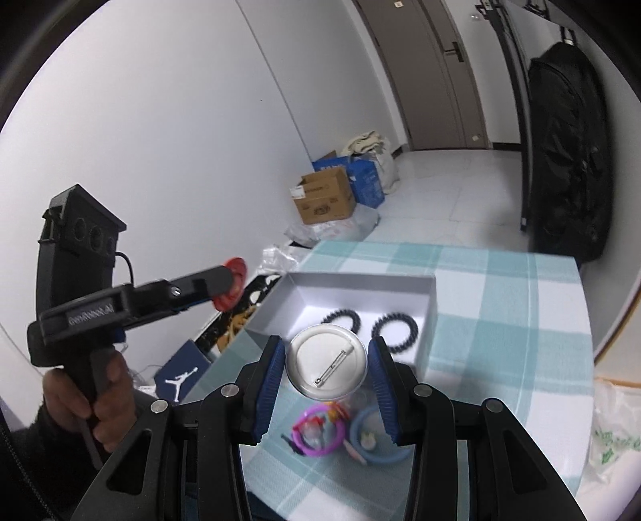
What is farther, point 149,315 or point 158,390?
point 158,390

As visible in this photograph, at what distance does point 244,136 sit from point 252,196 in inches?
12.07

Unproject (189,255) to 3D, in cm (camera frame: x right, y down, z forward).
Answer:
(-57.3, -9.4, 91.3)

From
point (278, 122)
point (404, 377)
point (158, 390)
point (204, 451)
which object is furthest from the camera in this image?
point (278, 122)

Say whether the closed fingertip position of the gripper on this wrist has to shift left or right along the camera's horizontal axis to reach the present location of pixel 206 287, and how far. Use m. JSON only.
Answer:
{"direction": "left", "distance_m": 0.076}

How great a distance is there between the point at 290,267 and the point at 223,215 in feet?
1.291

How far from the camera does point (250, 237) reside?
1.135 m

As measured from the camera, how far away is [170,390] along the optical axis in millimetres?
702

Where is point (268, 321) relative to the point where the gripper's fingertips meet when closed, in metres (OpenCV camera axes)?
(-0.070, 0.015, 0.154)

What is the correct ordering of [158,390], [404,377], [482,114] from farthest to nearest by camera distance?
[482,114] → [158,390] → [404,377]

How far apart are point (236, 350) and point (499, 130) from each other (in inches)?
99.42

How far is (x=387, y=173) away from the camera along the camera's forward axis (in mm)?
1488

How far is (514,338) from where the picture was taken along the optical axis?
192 millimetres

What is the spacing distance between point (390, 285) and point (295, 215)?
114.8cm

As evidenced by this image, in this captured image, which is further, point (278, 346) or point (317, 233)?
point (317, 233)

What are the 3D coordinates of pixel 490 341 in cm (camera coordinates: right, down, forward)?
(16.4, 6.3, 20.3)

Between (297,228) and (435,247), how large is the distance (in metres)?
0.997

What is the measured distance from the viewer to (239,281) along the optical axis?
16.0cm

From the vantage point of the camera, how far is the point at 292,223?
1311 millimetres

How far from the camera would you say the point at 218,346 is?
96.7 centimetres

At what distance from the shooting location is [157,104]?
628 mm

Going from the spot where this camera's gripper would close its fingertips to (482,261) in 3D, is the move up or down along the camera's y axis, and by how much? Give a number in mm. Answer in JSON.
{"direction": "up", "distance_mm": 59}

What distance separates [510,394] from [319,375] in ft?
0.577

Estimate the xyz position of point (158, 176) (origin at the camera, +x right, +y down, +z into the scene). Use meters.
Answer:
(-0.656, -0.393, 0.736)

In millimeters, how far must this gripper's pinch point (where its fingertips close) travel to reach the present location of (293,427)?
123

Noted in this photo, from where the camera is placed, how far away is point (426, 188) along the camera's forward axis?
1.458 metres
